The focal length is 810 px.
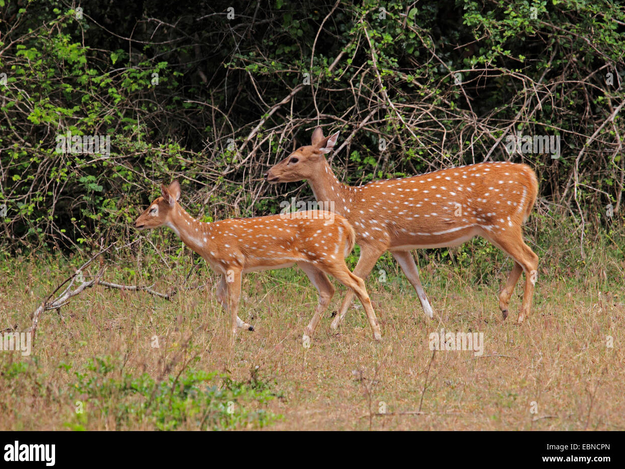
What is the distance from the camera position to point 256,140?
9.86 m

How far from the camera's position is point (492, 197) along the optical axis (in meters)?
7.73

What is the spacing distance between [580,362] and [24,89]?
7350 mm

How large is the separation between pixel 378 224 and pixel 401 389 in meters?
2.57

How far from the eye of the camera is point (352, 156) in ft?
31.7

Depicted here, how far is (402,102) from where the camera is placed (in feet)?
32.8

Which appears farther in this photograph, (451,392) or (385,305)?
(385,305)

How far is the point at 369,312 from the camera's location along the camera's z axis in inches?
281

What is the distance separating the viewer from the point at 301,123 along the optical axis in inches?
391

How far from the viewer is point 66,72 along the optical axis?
1011 cm

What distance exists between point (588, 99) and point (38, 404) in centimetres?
756

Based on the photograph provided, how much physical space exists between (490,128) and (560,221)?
4.66ft

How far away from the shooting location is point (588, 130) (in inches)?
397

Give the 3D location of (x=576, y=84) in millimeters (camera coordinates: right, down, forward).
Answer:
(3280, -1859, 10045)

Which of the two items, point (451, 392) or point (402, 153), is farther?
point (402, 153)

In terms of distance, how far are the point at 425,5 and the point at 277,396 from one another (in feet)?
20.6

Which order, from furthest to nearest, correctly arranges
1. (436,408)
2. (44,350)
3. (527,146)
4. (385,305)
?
(527,146) → (385,305) → (44,350) → (436,408)

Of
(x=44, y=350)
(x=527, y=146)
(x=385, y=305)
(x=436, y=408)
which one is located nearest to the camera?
(x=436, y=408)

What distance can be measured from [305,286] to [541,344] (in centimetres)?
293

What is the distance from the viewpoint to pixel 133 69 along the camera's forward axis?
33.5 feet

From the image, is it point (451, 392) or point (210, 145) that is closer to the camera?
point (451, 392)

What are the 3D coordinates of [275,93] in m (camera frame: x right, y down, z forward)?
(-0.49, -1.88, 10.72)
